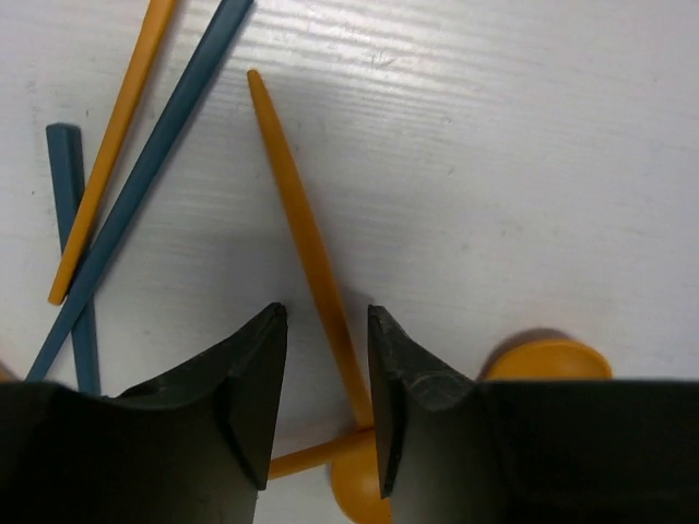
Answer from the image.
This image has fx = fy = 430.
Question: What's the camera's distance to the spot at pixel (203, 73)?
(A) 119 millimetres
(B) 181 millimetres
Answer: (A) 119 millimetres

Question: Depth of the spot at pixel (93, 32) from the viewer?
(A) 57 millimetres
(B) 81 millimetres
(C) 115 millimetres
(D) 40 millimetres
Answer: (C) 115 millimetres

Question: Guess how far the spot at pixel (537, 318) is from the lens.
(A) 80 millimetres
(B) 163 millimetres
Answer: (B) 163 millimetres

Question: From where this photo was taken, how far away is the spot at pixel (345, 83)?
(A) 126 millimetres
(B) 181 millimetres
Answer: (A) 126 millimetres

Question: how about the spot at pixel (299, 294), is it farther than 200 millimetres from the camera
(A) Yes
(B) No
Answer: (B) No

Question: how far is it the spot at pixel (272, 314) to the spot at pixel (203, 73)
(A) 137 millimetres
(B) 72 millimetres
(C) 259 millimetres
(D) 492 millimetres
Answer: (B) 72 millimetres

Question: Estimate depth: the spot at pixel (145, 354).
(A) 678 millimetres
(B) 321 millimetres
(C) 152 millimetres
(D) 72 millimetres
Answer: (C) 152 millimetres

